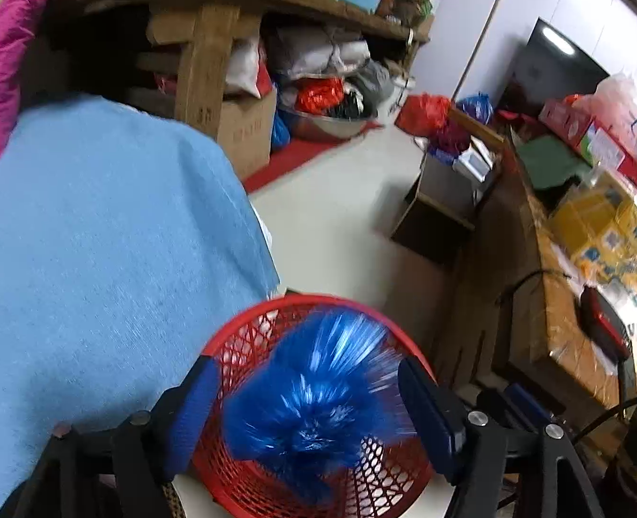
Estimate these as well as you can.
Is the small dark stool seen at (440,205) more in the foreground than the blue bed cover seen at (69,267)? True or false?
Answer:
false
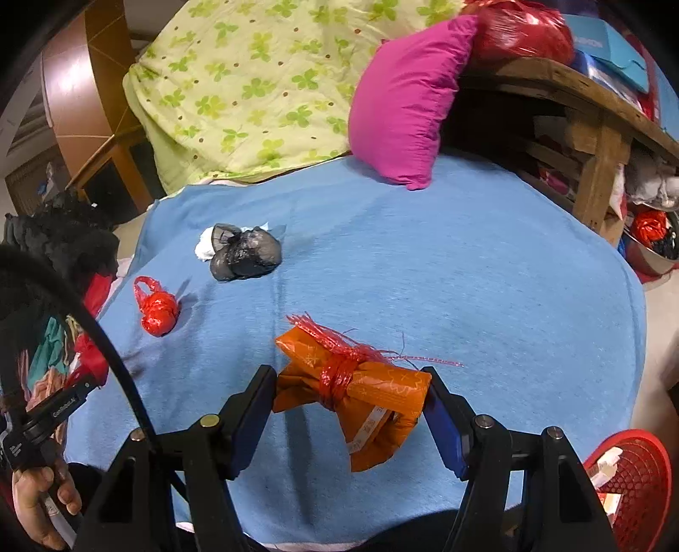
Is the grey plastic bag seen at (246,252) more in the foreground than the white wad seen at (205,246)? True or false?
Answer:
true
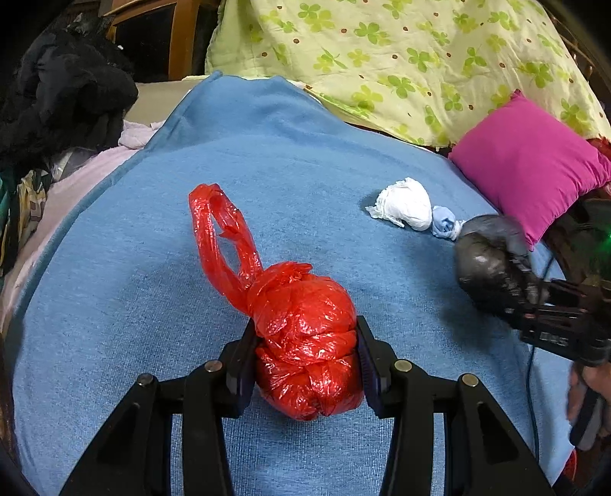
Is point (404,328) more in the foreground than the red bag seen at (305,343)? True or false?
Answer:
false
